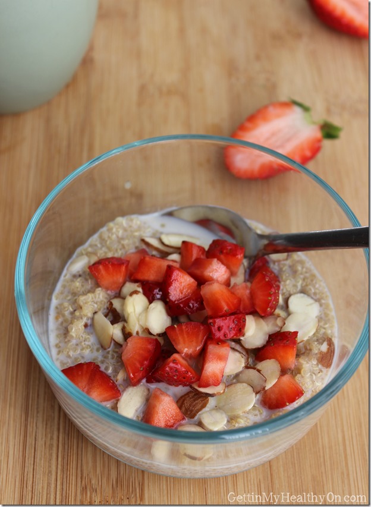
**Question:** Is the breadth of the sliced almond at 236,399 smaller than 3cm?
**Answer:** yes

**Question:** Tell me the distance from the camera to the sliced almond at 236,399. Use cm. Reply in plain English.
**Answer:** Looking through the camera, the sliced almond at 236,399 is about 35.8cm away.

